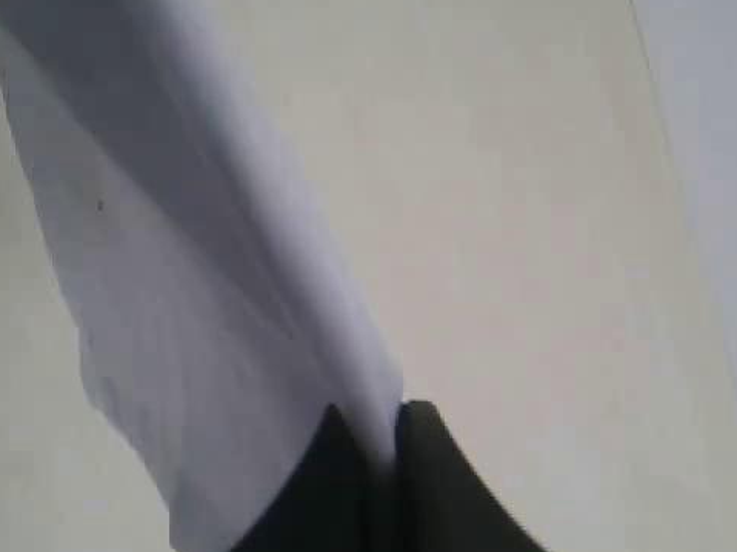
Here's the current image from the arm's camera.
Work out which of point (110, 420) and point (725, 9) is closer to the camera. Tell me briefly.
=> Comparing point (110, 420) with point (725, 9), the nearer to the camera is point (110, 420).
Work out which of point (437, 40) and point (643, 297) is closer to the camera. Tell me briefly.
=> Comparing point (437, 40) with point (643, 297), the nearer to the camera is point (437, 40).
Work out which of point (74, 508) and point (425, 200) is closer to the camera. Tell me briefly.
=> Comparing point (74, 508) with point (425, 200), the nearer to the camera is point (74, 508).
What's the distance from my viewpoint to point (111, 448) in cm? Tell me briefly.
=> The z-distance from the camera to point (111, 448) is 37.2cm.
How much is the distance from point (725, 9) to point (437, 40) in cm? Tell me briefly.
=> Between point (725, 9) and point (437, 40), the distance is 17.4cm.
